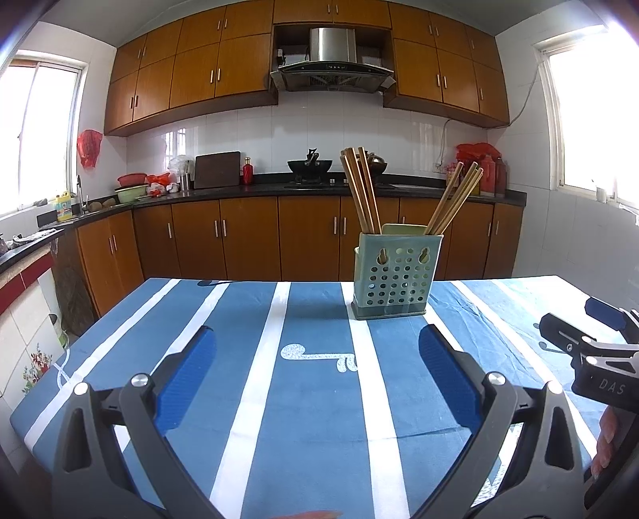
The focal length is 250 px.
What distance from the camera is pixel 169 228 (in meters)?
1.461

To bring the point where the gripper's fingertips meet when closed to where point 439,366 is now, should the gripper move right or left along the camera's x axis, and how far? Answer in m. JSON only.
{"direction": "right", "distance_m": 0.052}

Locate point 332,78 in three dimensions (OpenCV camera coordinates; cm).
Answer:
(9.8, -130.5, 140.5)

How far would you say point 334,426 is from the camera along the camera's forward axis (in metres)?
0.198

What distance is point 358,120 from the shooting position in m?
1.767

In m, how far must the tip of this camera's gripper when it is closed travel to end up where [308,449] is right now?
0.142

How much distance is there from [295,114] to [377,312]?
6.184 feet

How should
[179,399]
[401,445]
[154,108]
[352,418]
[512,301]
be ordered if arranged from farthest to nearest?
[154,108] > [512,301] > [352,418] > [401,445] > [179,399]

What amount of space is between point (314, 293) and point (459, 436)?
0.353m

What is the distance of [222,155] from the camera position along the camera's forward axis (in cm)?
178.7

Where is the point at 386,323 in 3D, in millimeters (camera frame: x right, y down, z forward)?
(107, 100, 370)

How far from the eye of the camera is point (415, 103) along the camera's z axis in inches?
59.84

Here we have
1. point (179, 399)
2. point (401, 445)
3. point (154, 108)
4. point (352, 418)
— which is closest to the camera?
point (179, 399)

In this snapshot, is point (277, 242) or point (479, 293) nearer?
point (479, 293)

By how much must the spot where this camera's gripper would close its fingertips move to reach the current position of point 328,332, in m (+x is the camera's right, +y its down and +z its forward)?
(0.015, 0.071, 0.222)

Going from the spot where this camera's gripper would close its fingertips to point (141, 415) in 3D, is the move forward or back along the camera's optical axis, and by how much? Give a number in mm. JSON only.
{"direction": "back", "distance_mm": 83}

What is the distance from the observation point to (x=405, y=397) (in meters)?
0.228

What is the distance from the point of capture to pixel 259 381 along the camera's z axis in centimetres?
25.4

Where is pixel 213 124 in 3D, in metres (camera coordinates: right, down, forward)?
(-0.908, -1.176, 1.743)

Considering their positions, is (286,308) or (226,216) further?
(226,216)

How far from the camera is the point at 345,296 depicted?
0.456 metres

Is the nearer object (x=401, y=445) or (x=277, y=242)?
(x=401, y=445)

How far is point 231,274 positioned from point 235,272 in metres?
0.032

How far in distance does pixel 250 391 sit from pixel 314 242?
1311mm

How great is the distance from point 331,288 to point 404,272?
17.1cm

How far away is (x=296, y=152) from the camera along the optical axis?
1.850 metres

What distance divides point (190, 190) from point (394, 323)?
194.4 cm
